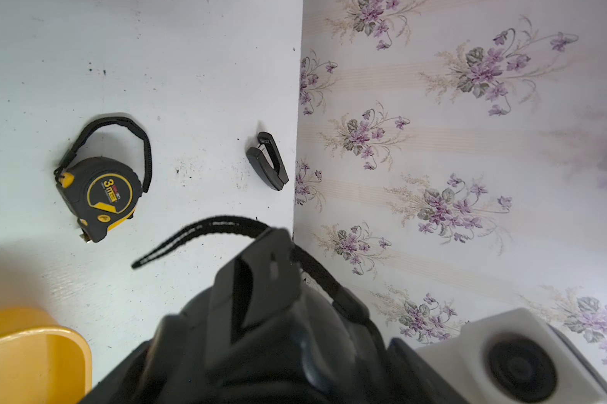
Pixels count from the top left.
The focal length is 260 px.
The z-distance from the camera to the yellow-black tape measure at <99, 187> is 0.238 metres.
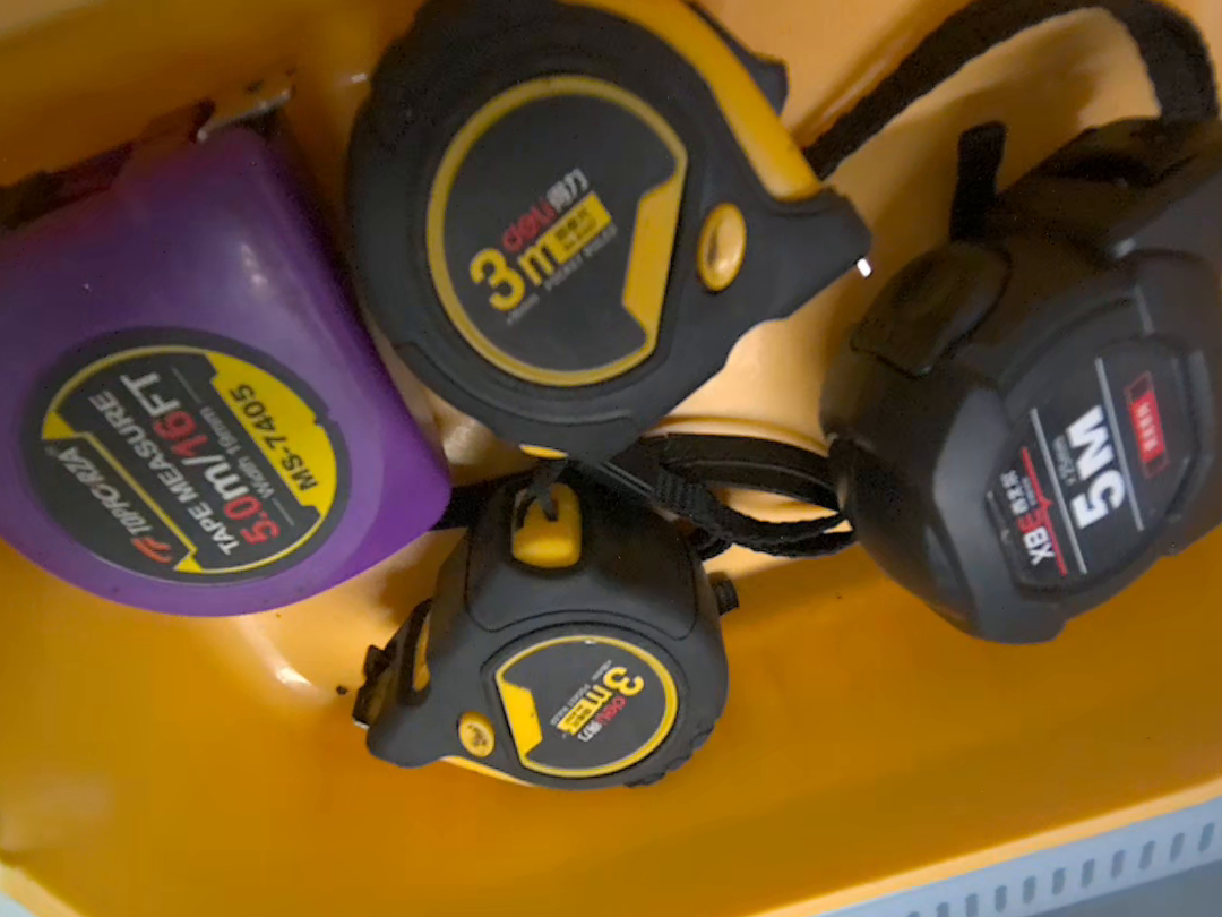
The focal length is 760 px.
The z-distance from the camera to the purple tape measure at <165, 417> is 0.110 metres.
